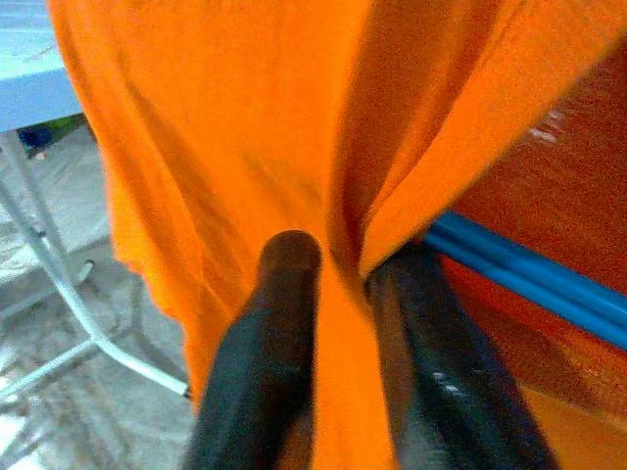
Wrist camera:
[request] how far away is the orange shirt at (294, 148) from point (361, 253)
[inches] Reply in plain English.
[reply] The distance is about 1.3 inches.
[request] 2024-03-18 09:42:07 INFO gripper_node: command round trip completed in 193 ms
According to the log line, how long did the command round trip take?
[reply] The command round trip took 193 ms.
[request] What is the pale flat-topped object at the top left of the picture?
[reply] It looks like the edge of a table.
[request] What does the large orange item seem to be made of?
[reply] It seems to be made of soft woven or knitted fabric.
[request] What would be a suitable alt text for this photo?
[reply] Two dark gripper fingers pinch a hanging orange cloth, with a pale table and its metal legs to the left.
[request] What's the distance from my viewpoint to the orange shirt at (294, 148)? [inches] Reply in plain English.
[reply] The orange shirt at (294, 148) sits about 3.8 inches away.
